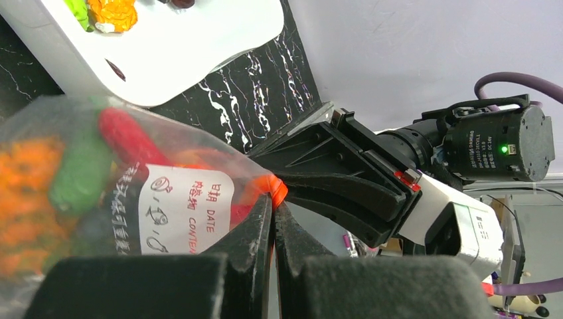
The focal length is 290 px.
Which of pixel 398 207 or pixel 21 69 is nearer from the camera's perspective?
pixel 398 207

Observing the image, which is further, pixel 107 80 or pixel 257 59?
pixel 257 59

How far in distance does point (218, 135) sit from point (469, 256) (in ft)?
1.366

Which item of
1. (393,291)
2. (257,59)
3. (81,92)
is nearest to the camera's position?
(393,291)

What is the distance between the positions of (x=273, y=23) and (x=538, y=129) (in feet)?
1.137

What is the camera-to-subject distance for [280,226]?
0.323 feet

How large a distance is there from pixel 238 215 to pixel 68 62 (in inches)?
9.53

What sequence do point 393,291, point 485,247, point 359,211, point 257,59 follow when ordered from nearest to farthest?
point 393,291 → point 485,247 → point 359,211 → point 257,59

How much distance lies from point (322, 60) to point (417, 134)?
614mm

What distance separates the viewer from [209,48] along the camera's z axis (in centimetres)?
48.1

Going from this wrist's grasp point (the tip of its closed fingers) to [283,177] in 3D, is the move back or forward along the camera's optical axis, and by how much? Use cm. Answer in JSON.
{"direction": "forward", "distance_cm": 7.1}

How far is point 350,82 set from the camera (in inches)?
31.56

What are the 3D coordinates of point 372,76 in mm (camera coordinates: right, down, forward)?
(257, -229, 766)

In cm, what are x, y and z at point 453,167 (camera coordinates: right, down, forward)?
(15.1, 0.5, 24.2)

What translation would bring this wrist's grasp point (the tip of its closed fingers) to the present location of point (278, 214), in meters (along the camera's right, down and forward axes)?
(0.003, 0.001, -0.038)

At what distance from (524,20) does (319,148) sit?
2.060ft

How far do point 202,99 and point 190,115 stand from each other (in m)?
0.041

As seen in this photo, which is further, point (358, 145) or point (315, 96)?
point (315, 96)

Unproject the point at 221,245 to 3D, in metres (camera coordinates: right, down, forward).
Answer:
(-0.016, 0.024, 0.083)

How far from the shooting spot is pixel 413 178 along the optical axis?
0.199m

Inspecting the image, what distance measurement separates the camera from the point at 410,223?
0.697 feet

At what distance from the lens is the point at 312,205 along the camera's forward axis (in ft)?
0.763

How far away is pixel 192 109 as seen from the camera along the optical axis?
0.470 meters

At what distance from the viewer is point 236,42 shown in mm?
363

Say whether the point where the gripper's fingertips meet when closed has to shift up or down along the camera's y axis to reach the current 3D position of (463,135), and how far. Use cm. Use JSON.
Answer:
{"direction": "up", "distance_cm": 4.1}

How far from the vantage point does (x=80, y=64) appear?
0.248 meters

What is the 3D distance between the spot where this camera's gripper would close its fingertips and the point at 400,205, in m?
0.099
